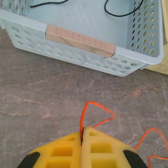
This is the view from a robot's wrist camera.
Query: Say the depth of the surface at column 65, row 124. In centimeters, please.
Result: The camera is 20.0 cm from the surface at column 65, row 124.
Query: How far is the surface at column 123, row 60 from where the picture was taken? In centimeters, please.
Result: About 18.7 cm from the camera.
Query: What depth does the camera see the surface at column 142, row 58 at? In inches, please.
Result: The camera is 6.5 in from the surface at column 142, row 58.
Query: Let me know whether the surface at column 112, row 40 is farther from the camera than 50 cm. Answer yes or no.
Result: No.
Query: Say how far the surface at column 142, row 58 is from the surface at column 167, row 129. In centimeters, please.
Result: I'd say 15.1 cm.
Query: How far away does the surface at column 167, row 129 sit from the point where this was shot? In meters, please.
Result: Depth: 0.239 m.
